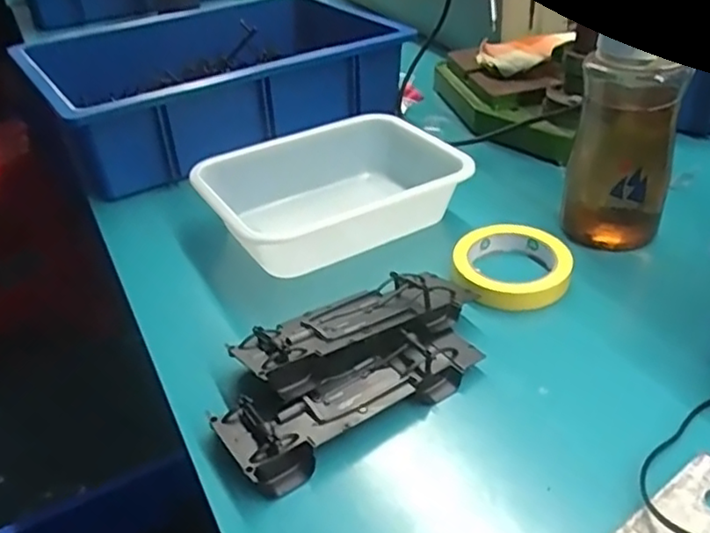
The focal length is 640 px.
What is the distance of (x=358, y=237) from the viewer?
59.0 centimetres

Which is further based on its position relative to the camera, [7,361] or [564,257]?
[7,361]

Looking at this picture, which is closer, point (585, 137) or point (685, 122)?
point (585, 137)

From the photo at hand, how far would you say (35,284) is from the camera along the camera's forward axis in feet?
4.774

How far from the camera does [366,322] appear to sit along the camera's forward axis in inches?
18.94

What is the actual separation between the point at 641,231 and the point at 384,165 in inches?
11.22

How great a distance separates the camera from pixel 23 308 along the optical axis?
144.3 centimetres

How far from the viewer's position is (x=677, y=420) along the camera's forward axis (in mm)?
428

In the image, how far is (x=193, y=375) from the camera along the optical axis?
0.490 meters

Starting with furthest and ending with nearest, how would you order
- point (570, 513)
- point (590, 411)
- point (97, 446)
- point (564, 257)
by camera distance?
point (97, 446) → point (564, 257) → point (590, 411) → point (570, 513)

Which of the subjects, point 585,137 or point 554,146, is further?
point 554,146

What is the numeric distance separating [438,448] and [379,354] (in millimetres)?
80

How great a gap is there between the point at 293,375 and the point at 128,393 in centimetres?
100.4

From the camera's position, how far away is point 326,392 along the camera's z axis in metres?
0.441

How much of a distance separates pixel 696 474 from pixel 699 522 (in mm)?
33

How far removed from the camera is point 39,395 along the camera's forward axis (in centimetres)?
128.5

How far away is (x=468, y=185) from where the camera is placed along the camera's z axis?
0.703 m

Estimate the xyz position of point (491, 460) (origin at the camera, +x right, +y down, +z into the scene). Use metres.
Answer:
(0.089, 0.127, 0.417)

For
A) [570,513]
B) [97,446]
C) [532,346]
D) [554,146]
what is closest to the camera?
[570,513]

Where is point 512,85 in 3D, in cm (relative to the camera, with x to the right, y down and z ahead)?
(19.7, -22.6, 79.5)

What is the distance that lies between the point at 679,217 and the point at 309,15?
0.677 m

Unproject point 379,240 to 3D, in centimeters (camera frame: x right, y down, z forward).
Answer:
(2.3, -2.5, 60.7)

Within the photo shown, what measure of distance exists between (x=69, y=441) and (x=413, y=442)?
1.098 metres
